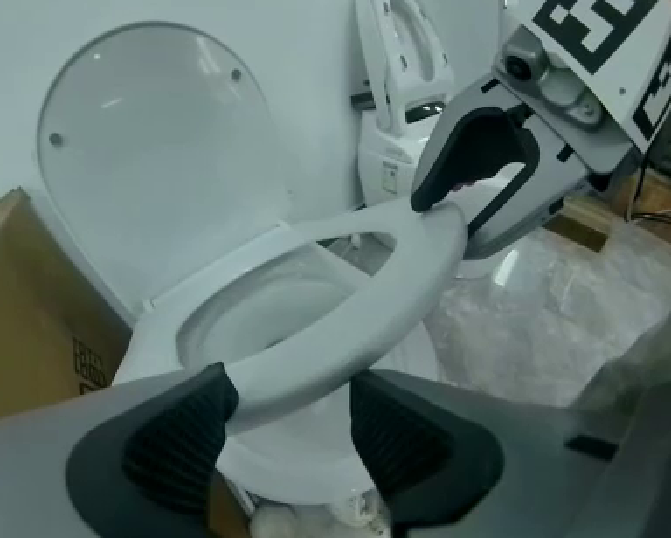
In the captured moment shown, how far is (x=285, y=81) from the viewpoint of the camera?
0.596 metres

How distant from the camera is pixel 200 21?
36.7 cm

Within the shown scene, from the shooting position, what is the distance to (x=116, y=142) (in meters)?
0.241

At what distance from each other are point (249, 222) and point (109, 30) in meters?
0.364

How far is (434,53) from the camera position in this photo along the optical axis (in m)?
0.729

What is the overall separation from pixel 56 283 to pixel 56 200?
185 millimetres

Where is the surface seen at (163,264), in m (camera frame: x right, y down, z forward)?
(-0.267, -0.001, 0.359)

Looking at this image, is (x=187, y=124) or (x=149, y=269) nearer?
(x=187, y=124)

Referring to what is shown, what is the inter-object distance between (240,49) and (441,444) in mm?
724

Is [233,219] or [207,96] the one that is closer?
[207,96]

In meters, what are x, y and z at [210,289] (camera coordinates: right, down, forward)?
(-0.204, 0.037, 0.405)

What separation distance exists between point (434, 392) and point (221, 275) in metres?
0.412

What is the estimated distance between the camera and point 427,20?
673 mm

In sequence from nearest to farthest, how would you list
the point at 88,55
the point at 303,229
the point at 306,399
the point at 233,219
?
the point at 306,399, the point at 88,55, the point at 233,219, the point at 303,229

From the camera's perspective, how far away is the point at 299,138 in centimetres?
72.6

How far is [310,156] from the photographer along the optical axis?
2.587ft

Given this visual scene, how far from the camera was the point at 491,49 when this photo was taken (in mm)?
1595

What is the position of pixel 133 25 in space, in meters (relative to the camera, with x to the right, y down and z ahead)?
(-0.241, -0.304, 0.185)

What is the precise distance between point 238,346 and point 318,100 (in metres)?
0.718

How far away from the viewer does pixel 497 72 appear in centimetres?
14.2

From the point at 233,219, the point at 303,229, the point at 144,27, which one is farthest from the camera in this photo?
the point at 303,229

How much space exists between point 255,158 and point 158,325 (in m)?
0.313

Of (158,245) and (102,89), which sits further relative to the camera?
(158,245)
